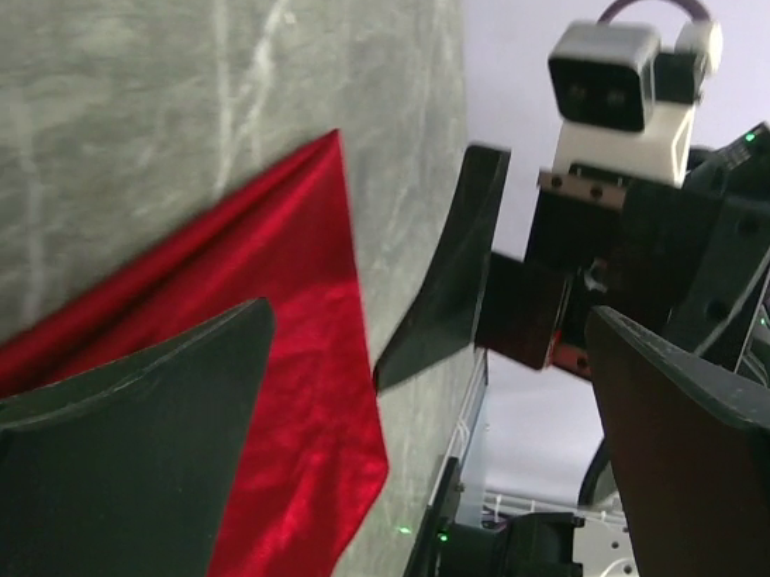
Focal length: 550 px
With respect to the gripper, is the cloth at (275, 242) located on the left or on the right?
left
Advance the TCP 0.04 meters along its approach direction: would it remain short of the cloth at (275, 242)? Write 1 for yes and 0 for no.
1
